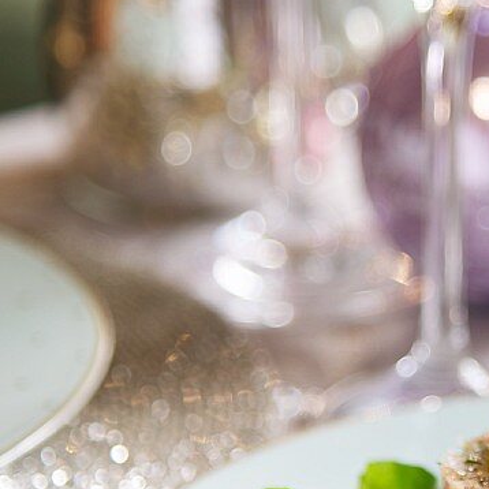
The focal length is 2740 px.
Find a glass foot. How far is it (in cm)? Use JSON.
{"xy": [305, 276], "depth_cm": 88.3}
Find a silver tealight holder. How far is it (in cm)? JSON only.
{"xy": [193, 45], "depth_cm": 91.9}
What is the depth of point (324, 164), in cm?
97.0
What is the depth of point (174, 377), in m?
0.75
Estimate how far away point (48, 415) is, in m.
0.70
